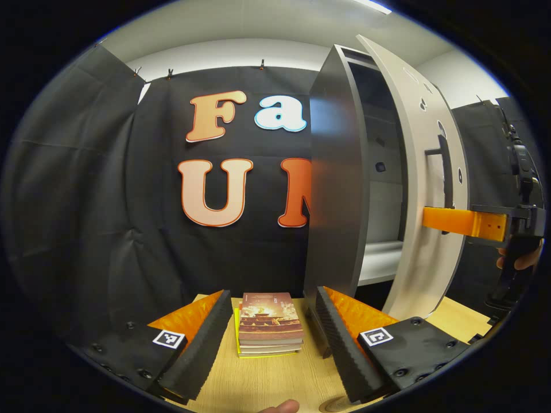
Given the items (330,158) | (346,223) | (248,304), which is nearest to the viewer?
(346,223)

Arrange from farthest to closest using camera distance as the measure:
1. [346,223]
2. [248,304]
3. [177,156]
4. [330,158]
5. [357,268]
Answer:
[177,156] → [248,304] → [330,158] → [346,223] → [357,268]

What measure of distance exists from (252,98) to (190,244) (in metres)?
0.877

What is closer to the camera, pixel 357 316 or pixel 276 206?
pixel 357 316

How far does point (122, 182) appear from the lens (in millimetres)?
615

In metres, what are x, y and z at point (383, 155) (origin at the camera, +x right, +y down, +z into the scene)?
(0.430, -0.234, 0.623)

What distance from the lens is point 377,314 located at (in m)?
0.088

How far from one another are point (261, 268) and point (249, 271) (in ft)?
0.192

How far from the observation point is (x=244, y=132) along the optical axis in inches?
31.20

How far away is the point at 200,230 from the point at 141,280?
0.416m

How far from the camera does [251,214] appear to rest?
2.559 feet

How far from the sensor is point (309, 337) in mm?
474

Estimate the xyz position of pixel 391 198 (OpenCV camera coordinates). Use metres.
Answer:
(0.449, -0.039, 0.622)

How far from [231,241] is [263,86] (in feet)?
3.020

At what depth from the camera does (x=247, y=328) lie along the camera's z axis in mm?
402

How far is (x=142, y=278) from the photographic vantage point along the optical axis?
63.1 cm

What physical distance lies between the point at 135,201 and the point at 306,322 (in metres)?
0.935

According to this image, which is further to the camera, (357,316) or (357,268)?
(357,268)

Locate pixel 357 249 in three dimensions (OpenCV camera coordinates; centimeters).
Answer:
(14.4, 8.5, 29.7)

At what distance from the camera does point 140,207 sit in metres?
0.697

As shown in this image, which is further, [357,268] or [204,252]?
[204,252]

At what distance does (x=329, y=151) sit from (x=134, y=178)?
32.55 inches

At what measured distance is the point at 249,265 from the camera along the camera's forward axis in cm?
79.0
